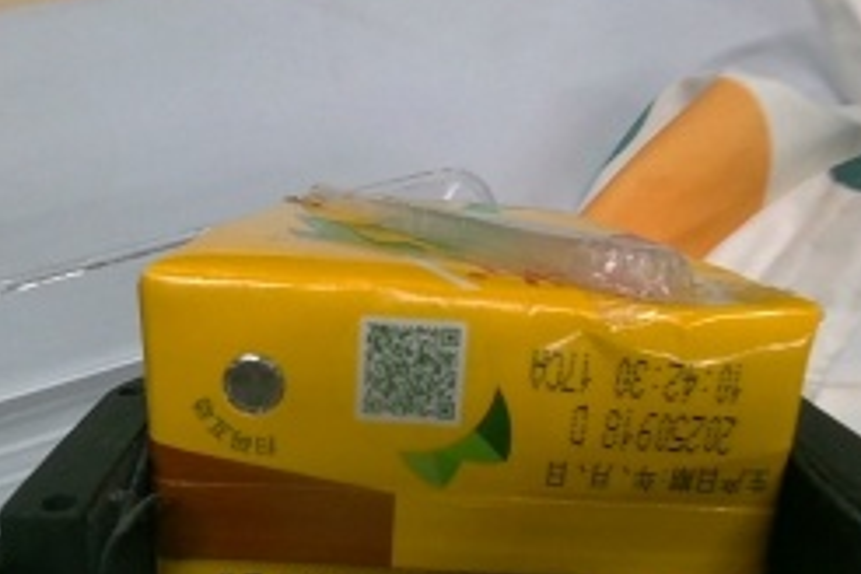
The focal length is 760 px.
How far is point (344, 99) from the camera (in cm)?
32.7
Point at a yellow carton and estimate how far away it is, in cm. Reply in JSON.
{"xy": [495, 435], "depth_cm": 7.5}
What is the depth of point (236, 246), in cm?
7.9
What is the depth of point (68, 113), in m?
0.302
